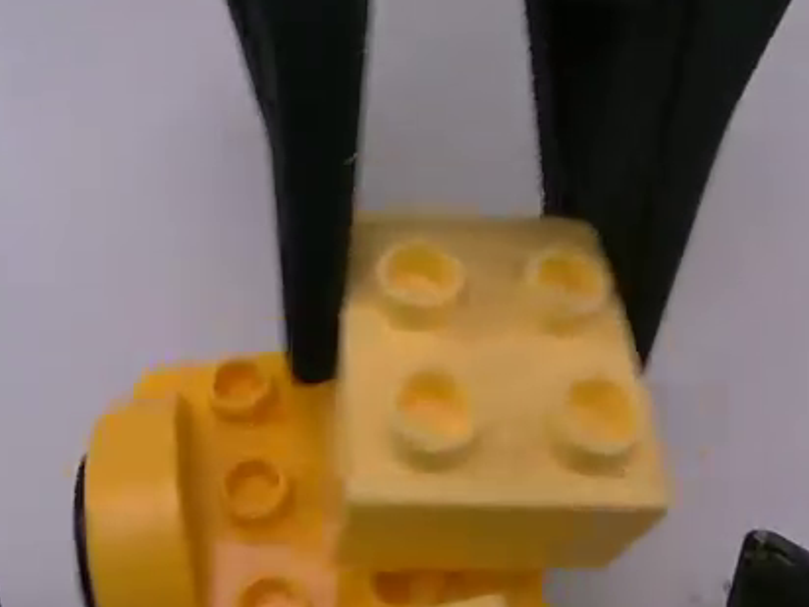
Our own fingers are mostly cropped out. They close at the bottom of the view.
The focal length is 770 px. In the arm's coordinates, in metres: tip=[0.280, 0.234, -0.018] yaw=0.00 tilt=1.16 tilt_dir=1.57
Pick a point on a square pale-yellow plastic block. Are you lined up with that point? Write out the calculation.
Square pale-yellow plastic block: at (499, 444)
Going straight down, the gripper lands at: (361, 580)
Error right in the picture: about 0.013 m
Error up in the picture: about 0.002 m
Picture right, in the arm's axes = (cos(yaw), sin(yaw)) = (cos(0.00), sin(0.00)) = (1.000, 0.000)
Picture up, in the arm's axes = (-sin(yaw), cos(yaw)) = (0.000, 1.000)
Move = error right * picture right + error up * picture up = 0.013 * (1.000, 0.000) + 0.002 * (0.000, 1.000) = (0.013, 0.002) m
Goal = tip + move = (0.280, 0.234) + (0.013, 0.002) = (0.293, 0.236) m
Length of the move = sqrt(0.013^2 + 0.002^2) = 0.013 m
Lined up (within 0.02 m)? 0.013 < 0.02, so yes
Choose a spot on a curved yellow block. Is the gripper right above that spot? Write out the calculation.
Curved yellow block: at (142, 562)
Going straight down, the gripper lands at: (361, 580)
Error right in the picture: about -0.023 m
Error up in the picture: about -0.004 m
Picture right, in the arm's axes = (cos(yaw), sin(yaw)) = (cos(0.00), sin(0.00)) = (1.000, 0.000)
Picture up, in the arm's axes = (-sin(yaw), cos(yaw)) = (0.000, 1.000)
Move = error right * picture right + error up * picture up = -0.023 * (1.000, 0.000) + (-0.004) * (0.000, 1.000) = (-0.023, -0.004) m
Goal = tip + move = (0.280, 0.234) + (-0.023, -0.004) = (0.257, 0.230) m
Length of the move = sqrt((-0.023)^2 + (-0.004)^2) = 0.023 m
Lined up (within 0.02 m)? 0.023 >= 0.02, so no
